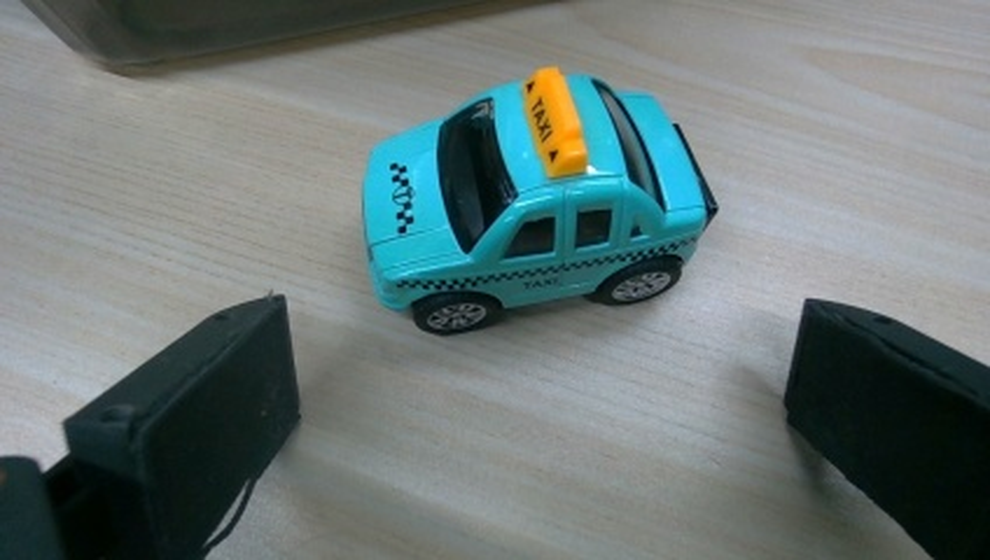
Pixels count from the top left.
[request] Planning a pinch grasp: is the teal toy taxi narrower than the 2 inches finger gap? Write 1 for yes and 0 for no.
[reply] 1
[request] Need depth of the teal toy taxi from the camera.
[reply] 3.2 inches
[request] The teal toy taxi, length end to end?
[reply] 2.4 inches
